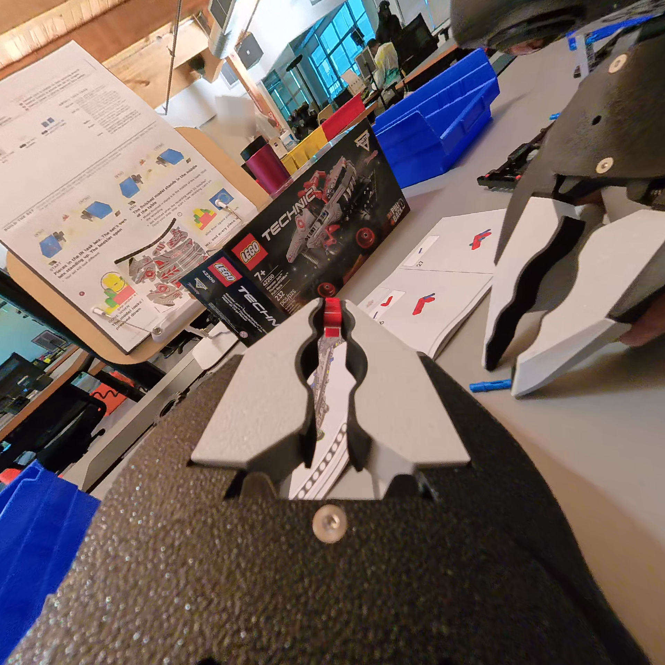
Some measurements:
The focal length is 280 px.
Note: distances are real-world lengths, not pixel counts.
The segment joining pixel <56, 3> and pixel <420, 249> has a length of 498.5cm.
Pixel <399, 663> and pixel <441, 282> sit about 27.0cm from each other.
In terms of distance to the camera, between pixel <420, 249> and pixel <56, 3> the larger belongs to pixel <56, 3>.
